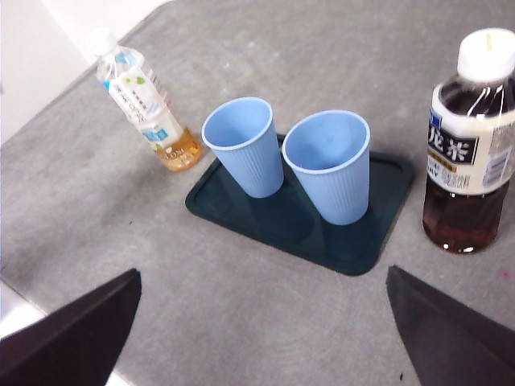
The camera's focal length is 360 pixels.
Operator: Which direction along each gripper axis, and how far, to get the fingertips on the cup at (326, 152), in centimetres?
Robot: 6.8 cm right / 3.2 cm down / 28.3 cm forward.
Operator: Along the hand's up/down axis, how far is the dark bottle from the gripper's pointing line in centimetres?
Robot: 2.1 cm up.
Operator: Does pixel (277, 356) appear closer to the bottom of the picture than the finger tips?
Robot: Yes.
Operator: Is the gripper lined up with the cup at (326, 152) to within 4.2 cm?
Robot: No.
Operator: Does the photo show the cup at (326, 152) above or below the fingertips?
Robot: Above.
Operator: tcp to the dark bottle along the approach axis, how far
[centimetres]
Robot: Approximately 12.7 cm.
